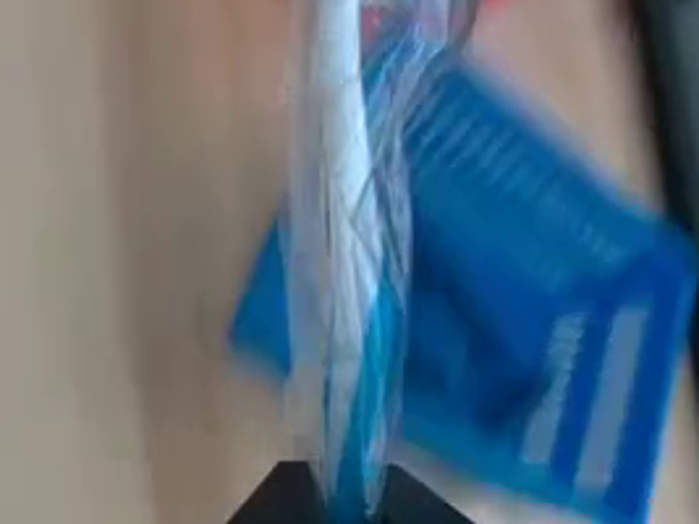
Which one is closer to the lens, the spot at 642,98 or the blue basket near 514,373, in this image?
Answer: the blue basket near 514,373
Estimate the extra distance from the camera to the spot at 501,310 compared with the spot at 14,14. No need to be exact.
Answer: 3 in
How far is the spot at 564,87 from the blue basket near 514,373? No need to be exact.
Answer: 6 in
Need depth of the spot at 252,9 from the camera. No need to be exact.
Answer: 12 in
What is the distance between the camera and the spot at 87,40? No need to be exact.
Answer: 10 in
